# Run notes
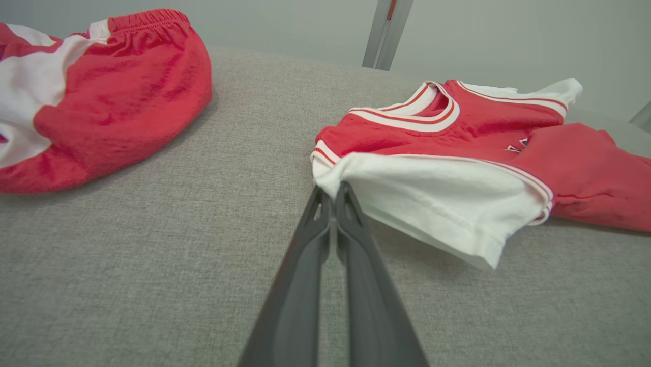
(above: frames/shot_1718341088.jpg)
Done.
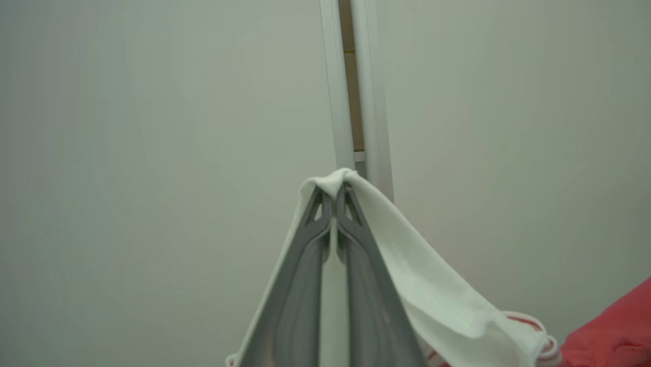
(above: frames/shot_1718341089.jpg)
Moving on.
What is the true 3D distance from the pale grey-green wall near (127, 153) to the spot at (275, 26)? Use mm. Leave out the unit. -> 258
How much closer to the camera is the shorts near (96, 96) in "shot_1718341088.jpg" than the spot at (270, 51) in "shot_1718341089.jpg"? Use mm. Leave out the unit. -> 177
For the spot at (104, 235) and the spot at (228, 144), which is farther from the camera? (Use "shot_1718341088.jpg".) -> spot at (228, 144)
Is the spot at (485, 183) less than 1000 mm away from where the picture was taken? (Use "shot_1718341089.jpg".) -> yes
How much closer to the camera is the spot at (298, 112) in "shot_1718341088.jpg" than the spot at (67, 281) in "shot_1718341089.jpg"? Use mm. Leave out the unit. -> 77
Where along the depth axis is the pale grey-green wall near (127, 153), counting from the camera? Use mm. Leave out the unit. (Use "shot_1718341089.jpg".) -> 315
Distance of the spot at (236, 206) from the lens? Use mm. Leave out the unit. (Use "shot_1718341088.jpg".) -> 158
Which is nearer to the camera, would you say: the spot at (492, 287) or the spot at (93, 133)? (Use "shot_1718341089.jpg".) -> spot at (93, 133)
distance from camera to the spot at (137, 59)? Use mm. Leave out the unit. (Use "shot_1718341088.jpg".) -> 179
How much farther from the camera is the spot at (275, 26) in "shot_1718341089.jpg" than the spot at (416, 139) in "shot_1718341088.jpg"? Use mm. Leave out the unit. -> 112
